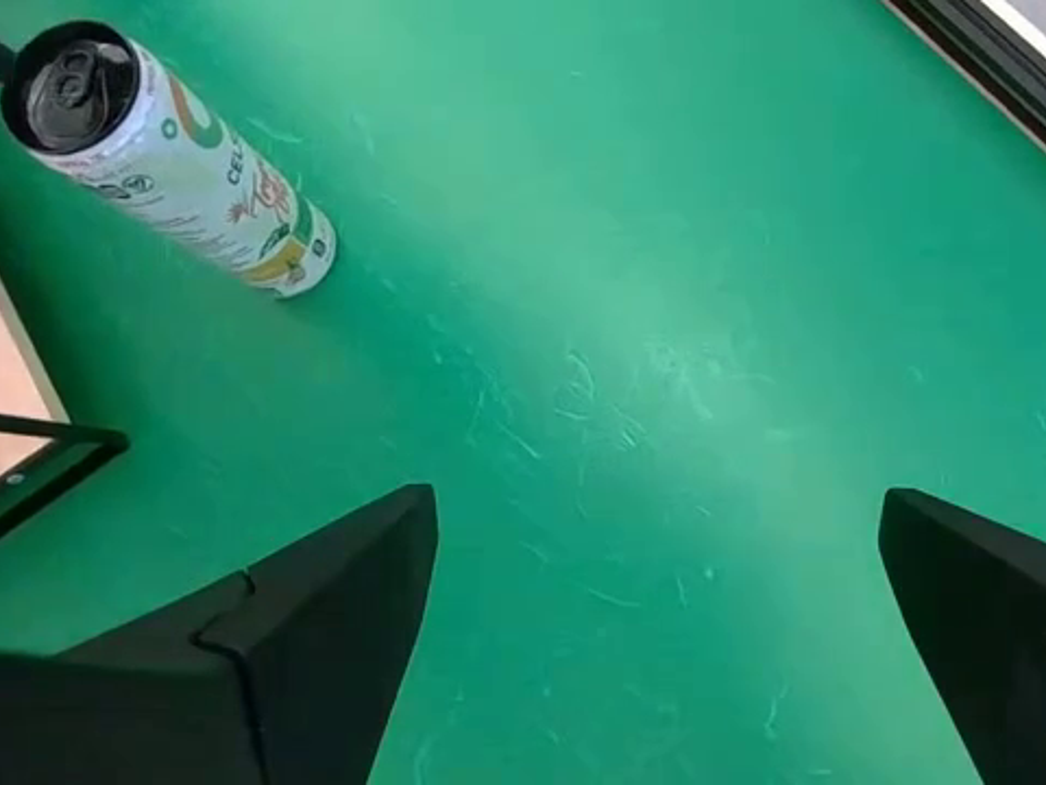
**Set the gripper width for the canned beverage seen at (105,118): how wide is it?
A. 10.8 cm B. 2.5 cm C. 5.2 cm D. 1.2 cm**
C.

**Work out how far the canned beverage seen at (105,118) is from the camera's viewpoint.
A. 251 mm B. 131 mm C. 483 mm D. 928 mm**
A.

